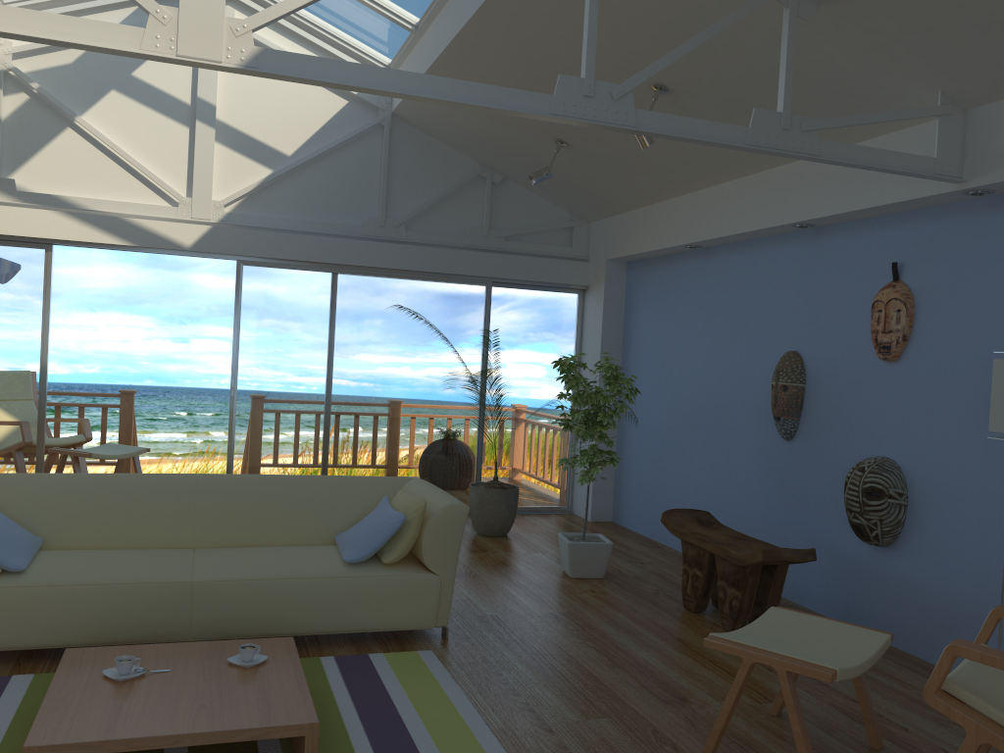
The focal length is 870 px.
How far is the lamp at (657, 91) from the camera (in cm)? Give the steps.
Opposite edges: (659, 83), (641, 149)
Actual span ≈ 37.8 cm
Span in pixels = √((659 − 641)² + (149 − 83)²) = 68 px
Depth = focal length × actual span ÷ span in pixels = 870 × 37.8 ÷ 68 = 483.6 cm
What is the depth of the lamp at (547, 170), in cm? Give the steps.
Opposite edges: (563, 140), (532, 185)
Actual span ≈ 38.6 cm
Span in pixels = √((563 − 532)² + (185 − 140)²) = 55 px
Depth = focal length × actual span ÷ span in pixels = 870 × 38.6 ÷ 55 = 610.6 cm
